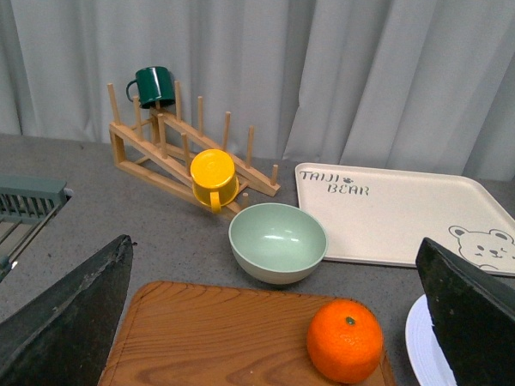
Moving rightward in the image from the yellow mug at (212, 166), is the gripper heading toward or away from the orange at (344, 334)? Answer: toward
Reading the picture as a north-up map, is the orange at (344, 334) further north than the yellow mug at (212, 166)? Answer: no
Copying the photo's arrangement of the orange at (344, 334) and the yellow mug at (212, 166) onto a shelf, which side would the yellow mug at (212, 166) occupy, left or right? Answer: left
